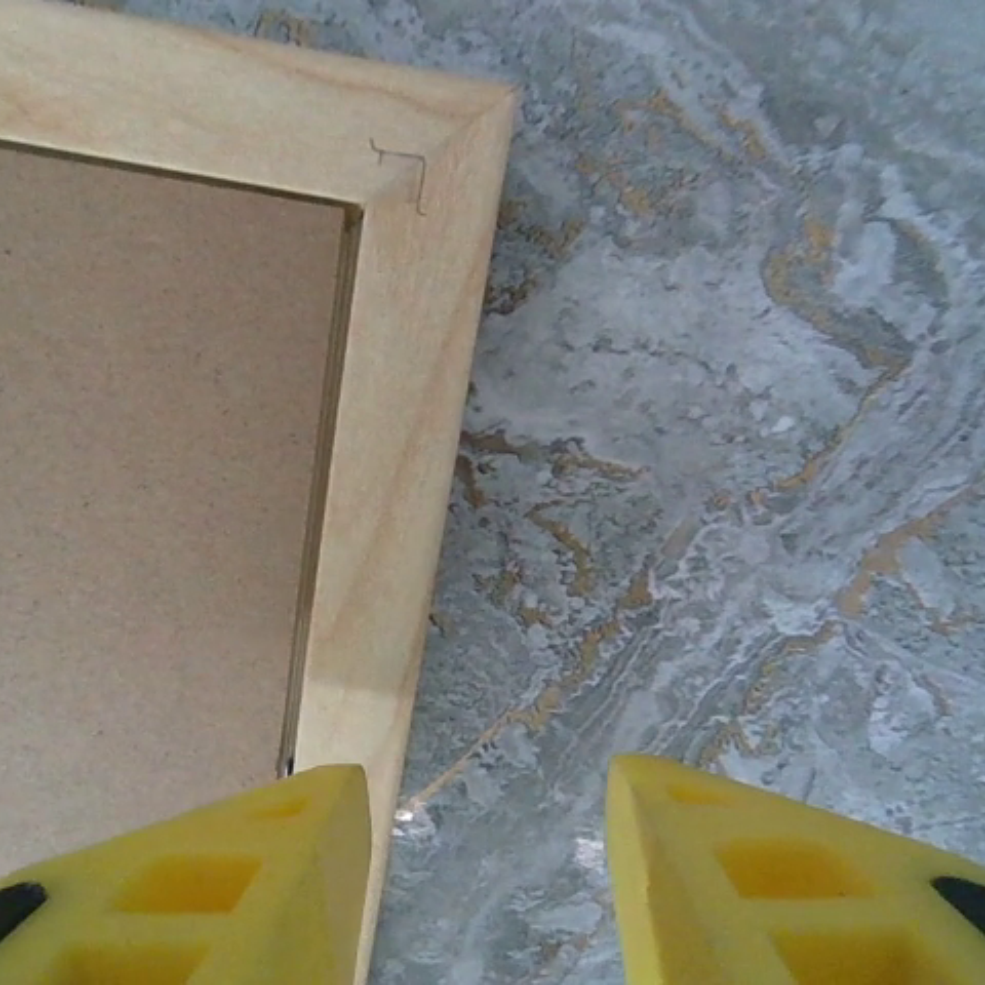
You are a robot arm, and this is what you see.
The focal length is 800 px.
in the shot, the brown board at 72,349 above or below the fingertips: above
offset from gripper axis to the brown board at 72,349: left: 0.05m, then up: 0.05m
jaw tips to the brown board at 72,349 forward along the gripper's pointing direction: 0.03m
